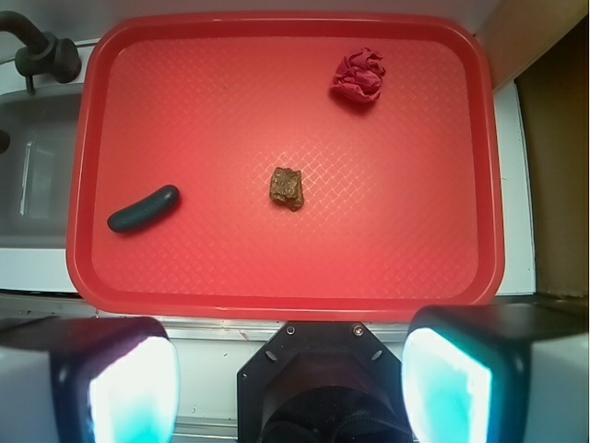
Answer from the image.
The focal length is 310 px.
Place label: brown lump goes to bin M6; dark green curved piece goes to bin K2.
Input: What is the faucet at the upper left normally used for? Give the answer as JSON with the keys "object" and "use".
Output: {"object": "faucet", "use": "running water into a sink"}
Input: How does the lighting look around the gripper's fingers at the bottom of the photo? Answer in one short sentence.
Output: Bright bluish-white light makes parts of both fingers look washed out.
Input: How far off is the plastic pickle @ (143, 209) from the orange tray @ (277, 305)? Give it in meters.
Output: My estimate is 0.156 metres.
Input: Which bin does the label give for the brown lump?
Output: Bin M6
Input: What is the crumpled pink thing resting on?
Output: The red tray
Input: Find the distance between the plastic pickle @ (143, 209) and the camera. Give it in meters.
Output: Maybe 0.288 metres.
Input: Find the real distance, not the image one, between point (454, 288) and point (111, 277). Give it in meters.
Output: Roughly 0.340 metres in a straight line.
